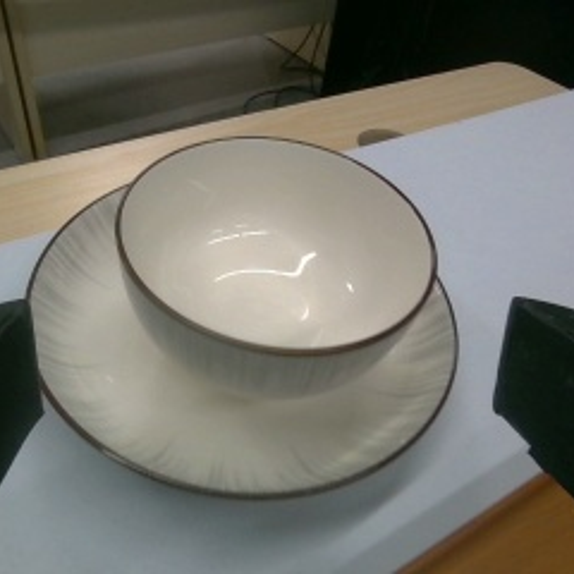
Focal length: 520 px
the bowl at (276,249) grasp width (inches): 4.4
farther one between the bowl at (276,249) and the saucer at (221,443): bowl
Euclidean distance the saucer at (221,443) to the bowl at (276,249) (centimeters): 8.9
